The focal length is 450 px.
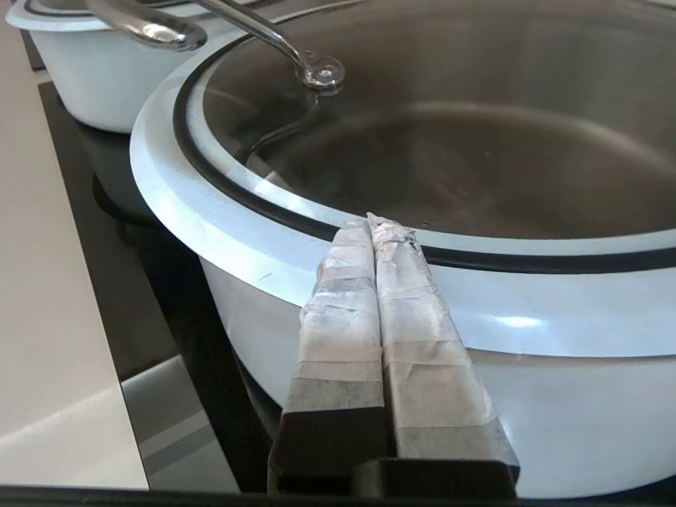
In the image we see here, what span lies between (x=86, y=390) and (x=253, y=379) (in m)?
0.089

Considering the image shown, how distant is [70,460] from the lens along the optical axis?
0.689ft

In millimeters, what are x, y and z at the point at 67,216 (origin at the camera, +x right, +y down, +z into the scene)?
(-223, -30, 364)

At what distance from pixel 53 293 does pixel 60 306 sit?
16 mm

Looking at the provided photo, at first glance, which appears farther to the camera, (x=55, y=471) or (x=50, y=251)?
(x=50, y=251)

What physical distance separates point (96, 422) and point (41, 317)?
0.095 metres

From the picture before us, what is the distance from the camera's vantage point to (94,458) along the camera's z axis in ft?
0.689

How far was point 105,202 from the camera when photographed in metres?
0.379

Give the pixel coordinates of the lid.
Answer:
(481, 141)

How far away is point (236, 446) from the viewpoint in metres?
0.219

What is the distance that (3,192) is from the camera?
0.408 m

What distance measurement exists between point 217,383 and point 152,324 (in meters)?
0.064

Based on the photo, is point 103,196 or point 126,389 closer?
point 126,389

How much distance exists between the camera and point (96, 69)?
0.422 metres

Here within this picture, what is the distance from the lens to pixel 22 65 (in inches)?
28.82

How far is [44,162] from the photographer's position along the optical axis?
44.6 centimetres

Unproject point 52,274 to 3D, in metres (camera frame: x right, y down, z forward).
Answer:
(-0.200, 0.015, 0.309)

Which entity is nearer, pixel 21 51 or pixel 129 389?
pixel 129 389
